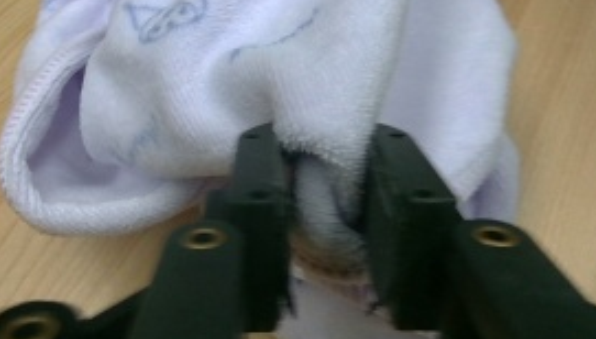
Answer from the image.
please estimate depth for the spot at (130,212) -> Depth: 138mm.
Going by depth from the camera, is the spot at (577,276) the nearer one relative to the spot at (579,18)? Yes or no? -> Yes.
The spot at (251,133) closer than the spot at (528,161)? Yes or no? -> Yes.
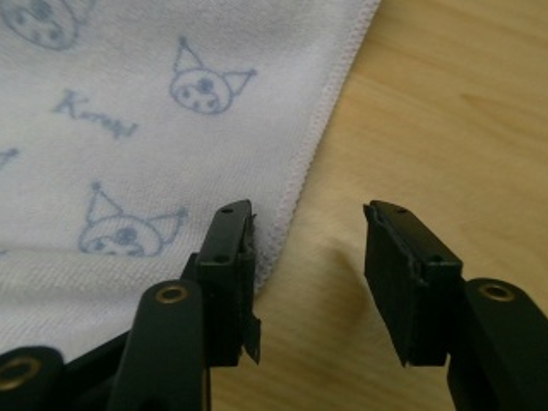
please estimate depth for the spot at (447,225) -> Depth: 126mm.
Going by depth from the camera, is the spot at (353,110) the nearer one relative to the spot at (184,156)? Yes or no? -> No.
The spot at (230,247) closer than the spot at (254,197)? Yes or no? -> Yes.
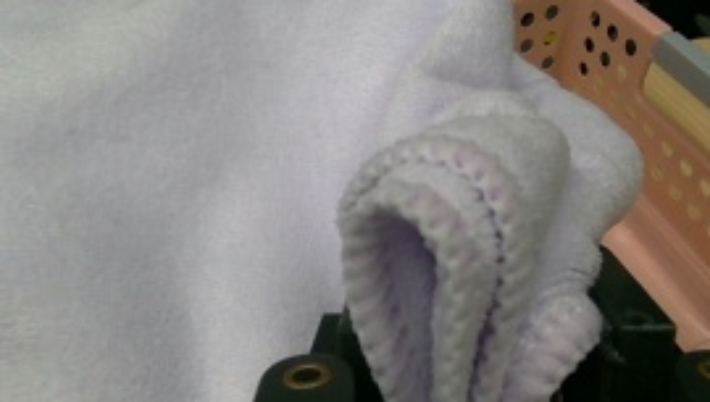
please estimate depth for the towel at (135,190) -> Depth: 141mm.
Going by depth from the camera, is the spot at (485,11) the nearer one relative to the spot at (366,3)? Yes or no? -> Yes.
The spot at (416,358) closer than the spot at (190,101)? Yes or no? -> Yes.
